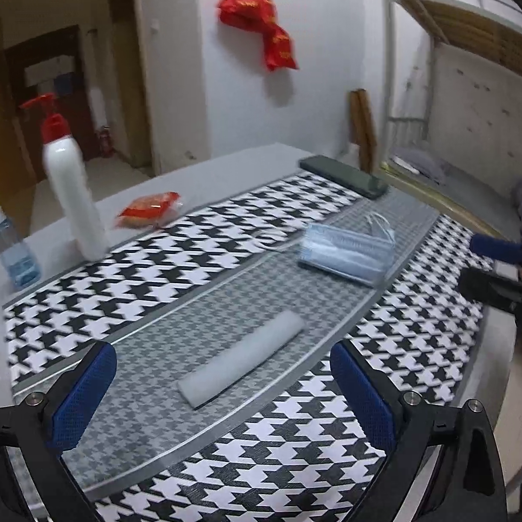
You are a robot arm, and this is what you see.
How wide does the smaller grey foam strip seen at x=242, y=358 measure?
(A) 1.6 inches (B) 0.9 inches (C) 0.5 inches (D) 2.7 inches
B
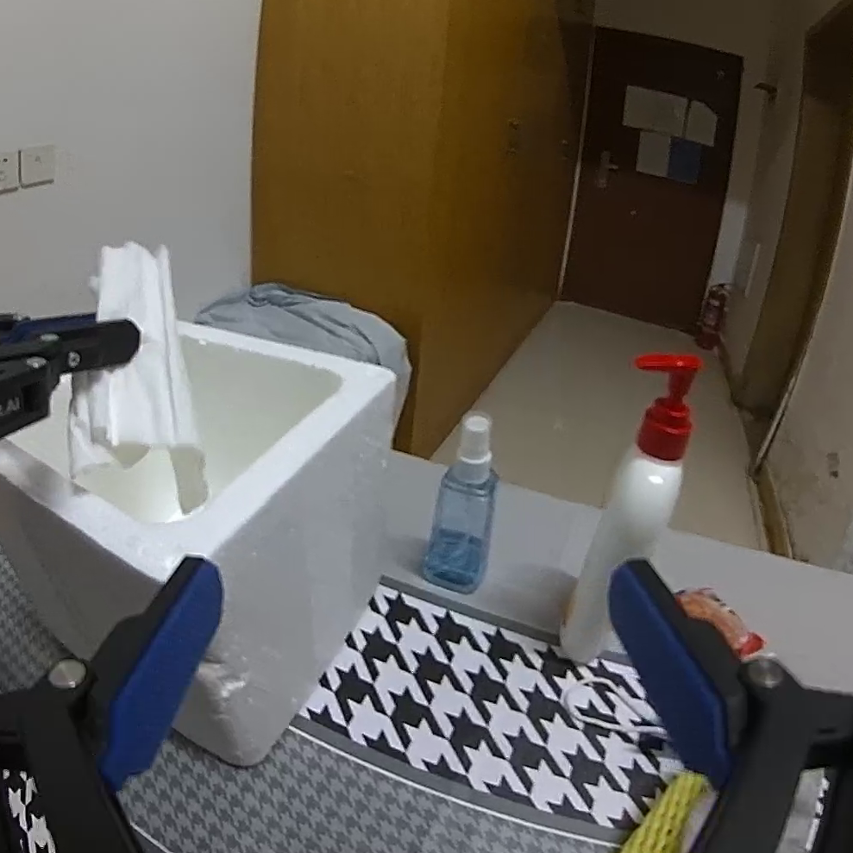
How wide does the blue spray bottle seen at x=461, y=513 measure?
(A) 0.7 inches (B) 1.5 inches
B
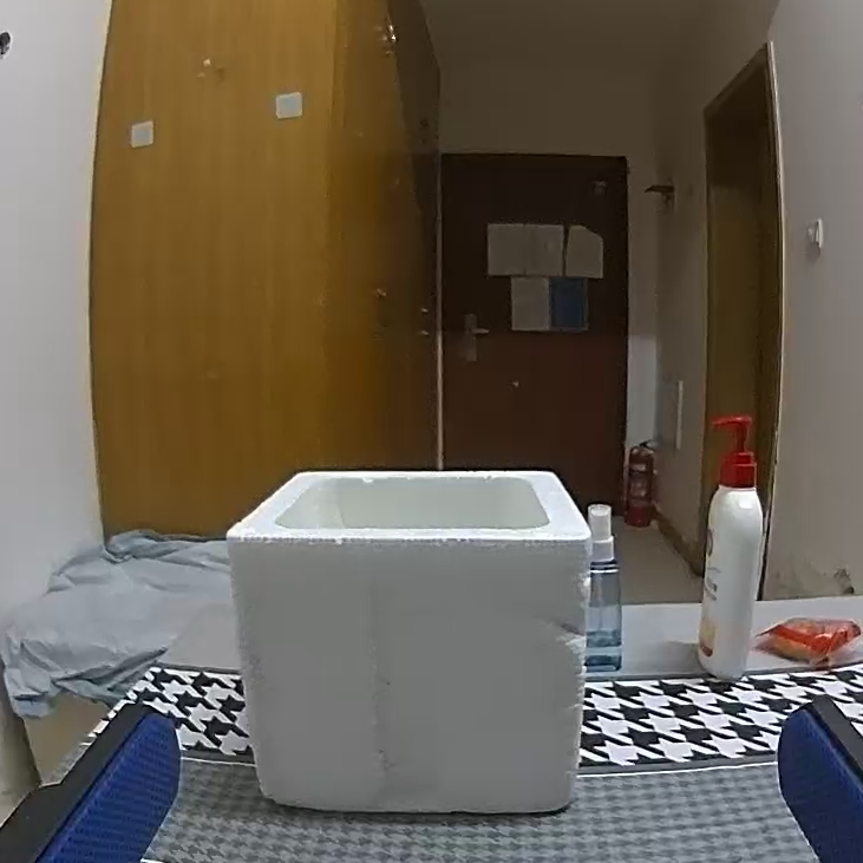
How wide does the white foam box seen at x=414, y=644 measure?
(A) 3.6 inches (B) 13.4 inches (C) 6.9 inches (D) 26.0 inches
C
